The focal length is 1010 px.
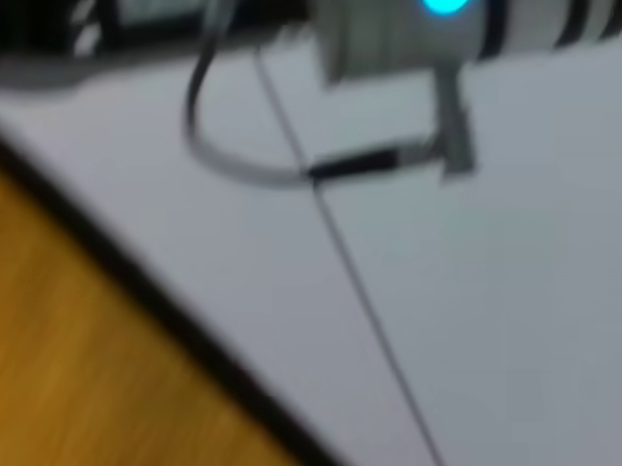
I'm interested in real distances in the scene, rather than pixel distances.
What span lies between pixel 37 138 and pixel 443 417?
27.9cm

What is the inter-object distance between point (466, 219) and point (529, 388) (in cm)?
11.5

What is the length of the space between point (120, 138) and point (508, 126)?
0.275m

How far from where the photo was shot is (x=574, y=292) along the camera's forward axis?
2.170 ft

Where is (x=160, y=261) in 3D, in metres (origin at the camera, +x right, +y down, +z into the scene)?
(-0.084, 0.016, 0.563)

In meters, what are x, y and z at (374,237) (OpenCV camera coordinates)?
(0.039, 0.003, 0.623)

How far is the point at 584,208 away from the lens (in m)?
0.697

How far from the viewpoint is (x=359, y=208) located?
2.059 ft

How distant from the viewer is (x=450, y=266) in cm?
63.5

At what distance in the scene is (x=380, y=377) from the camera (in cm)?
58.5

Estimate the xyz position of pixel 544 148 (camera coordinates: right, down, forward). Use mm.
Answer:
(164, -60, 706)

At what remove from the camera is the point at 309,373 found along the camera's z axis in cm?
56.8

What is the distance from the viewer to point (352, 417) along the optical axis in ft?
1.859

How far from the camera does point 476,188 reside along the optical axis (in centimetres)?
67.0

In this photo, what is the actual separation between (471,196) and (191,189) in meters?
0.191

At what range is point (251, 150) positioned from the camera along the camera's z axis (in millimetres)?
617

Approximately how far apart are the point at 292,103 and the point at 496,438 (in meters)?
0.241

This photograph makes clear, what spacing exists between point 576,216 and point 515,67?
0.390 ft
